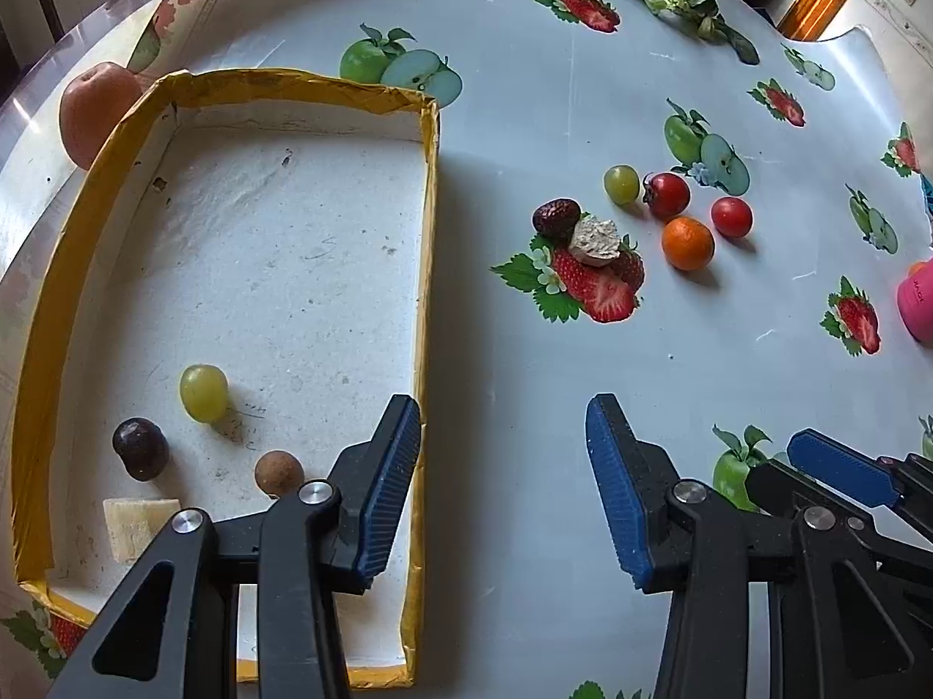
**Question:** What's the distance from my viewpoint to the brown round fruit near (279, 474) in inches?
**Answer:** That's 6.0 inches.

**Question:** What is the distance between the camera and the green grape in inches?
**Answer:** About 6.3 inches from the camera.

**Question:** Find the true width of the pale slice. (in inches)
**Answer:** Best guess: 1.2 inches.

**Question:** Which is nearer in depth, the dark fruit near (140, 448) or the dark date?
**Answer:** The dark fruit.

